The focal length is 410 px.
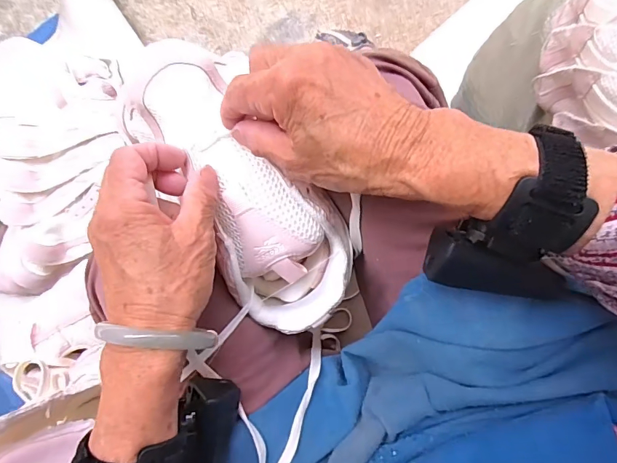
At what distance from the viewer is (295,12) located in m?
0.738

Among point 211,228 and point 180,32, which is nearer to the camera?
point 211,228

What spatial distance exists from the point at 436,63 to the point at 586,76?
0.386 metres

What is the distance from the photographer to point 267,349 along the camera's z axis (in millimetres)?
308

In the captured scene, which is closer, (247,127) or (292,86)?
(292,86)

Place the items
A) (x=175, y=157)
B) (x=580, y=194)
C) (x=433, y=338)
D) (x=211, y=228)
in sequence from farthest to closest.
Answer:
(x=433, y=338), (x=175, y=157), (x=211, y=228), (x=580, y=194)

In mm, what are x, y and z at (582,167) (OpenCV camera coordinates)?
(122, -29, 186)

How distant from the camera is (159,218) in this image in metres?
0.229

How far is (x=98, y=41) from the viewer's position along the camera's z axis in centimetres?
70.7

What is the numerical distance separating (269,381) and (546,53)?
410 mm

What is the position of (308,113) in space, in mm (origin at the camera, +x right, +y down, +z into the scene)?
(-1, -59, 202)

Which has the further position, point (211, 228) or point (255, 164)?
point (255, 164)

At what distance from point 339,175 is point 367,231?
0.283ft

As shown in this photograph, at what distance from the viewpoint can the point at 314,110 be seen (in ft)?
0.658

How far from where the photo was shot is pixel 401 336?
317 millimetres

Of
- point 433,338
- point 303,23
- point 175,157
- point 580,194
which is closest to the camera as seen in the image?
point 580,194

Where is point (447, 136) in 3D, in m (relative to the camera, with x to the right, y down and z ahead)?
(0.067, -0.046, 0.199)

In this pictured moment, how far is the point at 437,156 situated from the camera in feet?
0.642

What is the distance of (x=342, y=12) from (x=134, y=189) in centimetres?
64.4

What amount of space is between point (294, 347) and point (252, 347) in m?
0.041

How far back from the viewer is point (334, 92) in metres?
0.201

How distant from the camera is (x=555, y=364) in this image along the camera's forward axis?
0.272 metres

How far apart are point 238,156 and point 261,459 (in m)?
0.204
